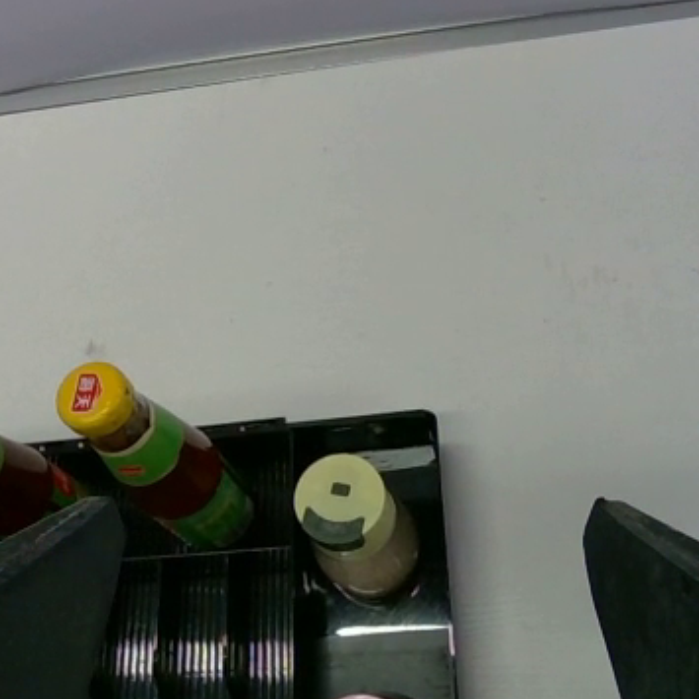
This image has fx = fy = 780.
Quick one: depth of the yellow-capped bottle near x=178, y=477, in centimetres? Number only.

39.5

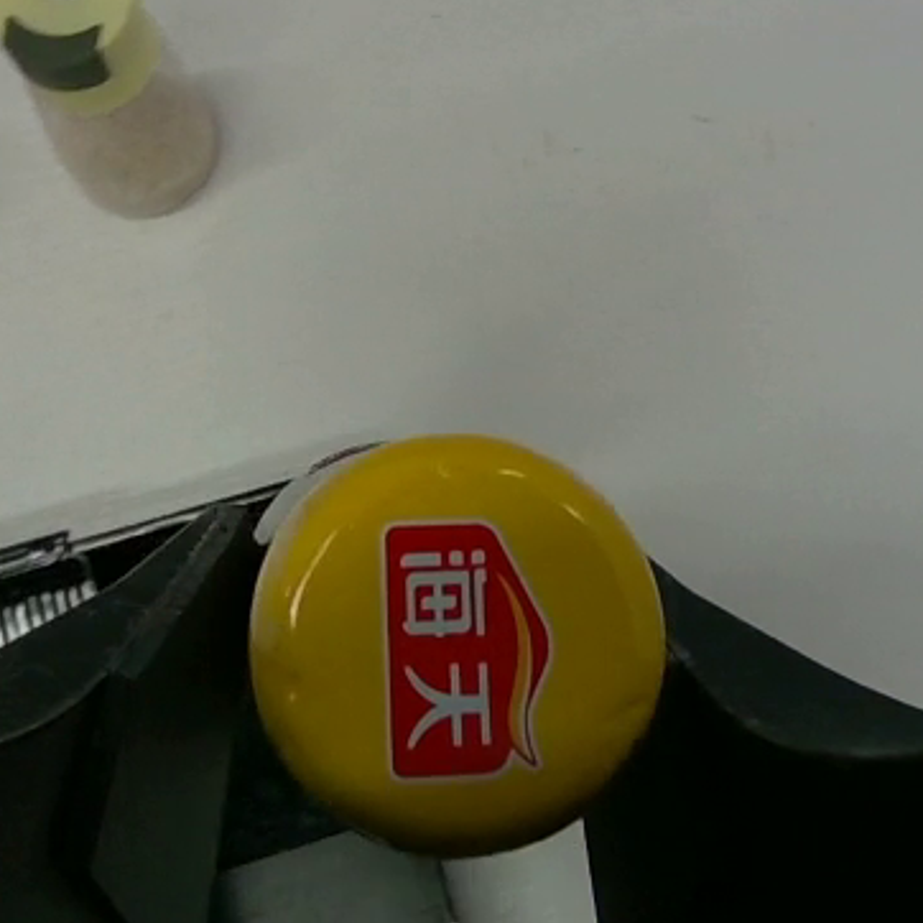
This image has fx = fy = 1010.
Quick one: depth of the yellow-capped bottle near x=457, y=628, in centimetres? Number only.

8.1

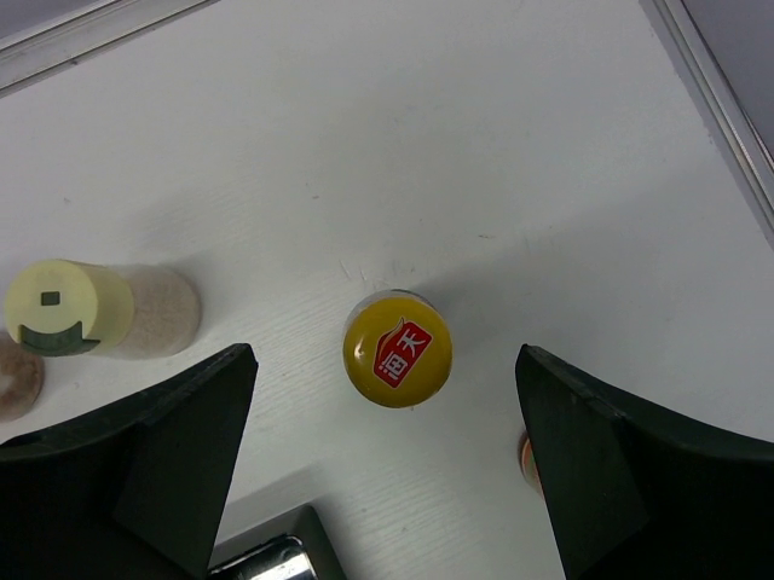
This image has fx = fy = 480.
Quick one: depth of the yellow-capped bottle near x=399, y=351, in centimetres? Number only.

13.8

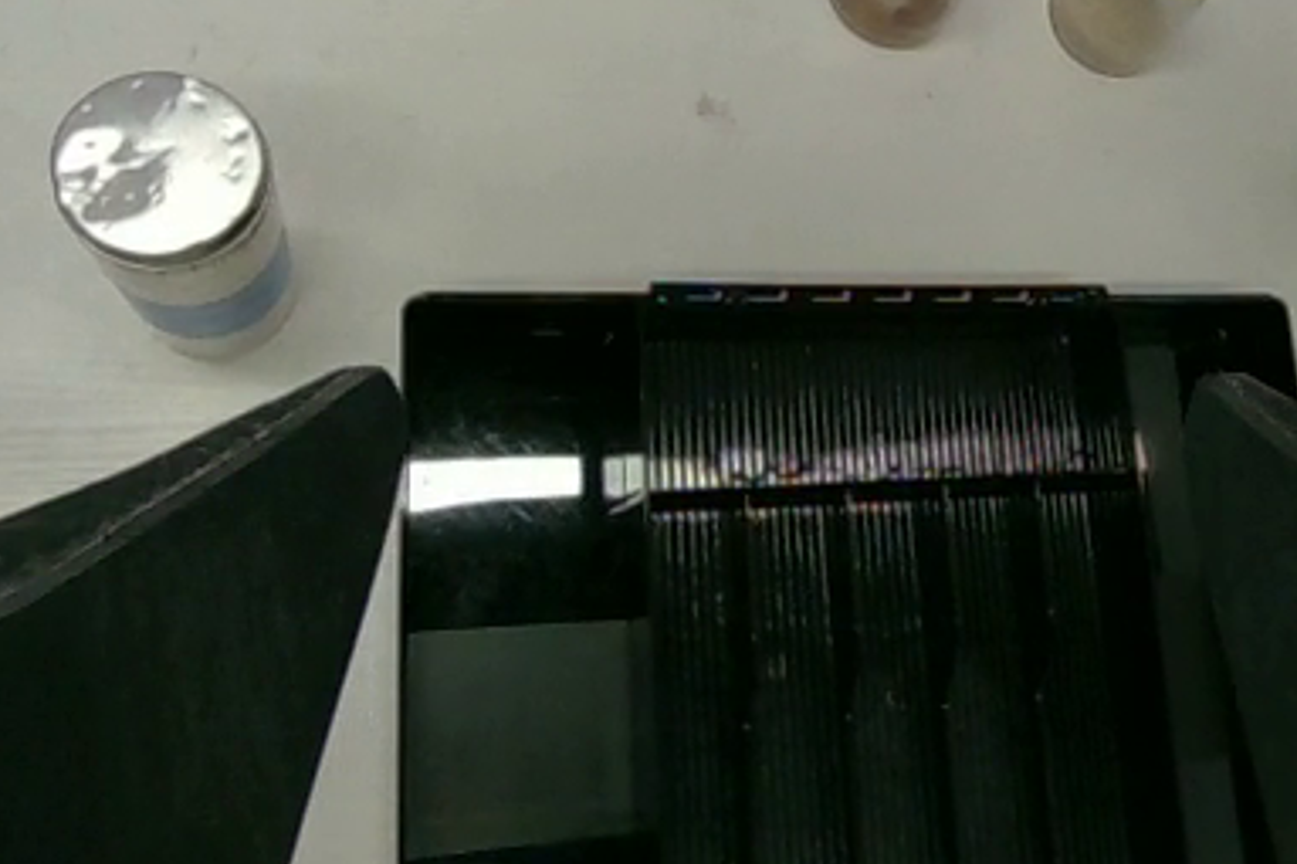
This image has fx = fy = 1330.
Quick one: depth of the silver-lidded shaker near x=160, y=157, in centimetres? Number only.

38.1

